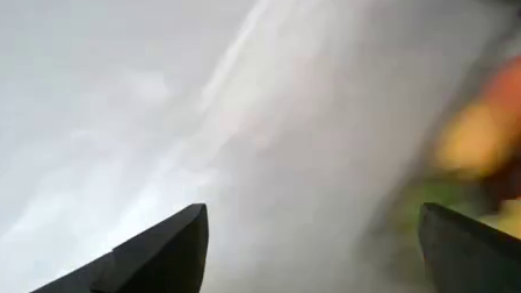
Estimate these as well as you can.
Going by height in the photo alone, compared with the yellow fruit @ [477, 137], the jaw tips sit lower.
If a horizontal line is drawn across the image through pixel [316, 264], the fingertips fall above it.
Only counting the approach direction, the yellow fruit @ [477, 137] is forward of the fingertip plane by 17cm.
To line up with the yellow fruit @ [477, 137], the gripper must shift right.
